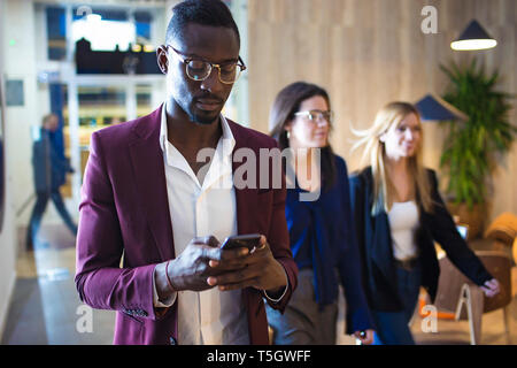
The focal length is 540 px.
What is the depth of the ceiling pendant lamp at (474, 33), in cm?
327.1
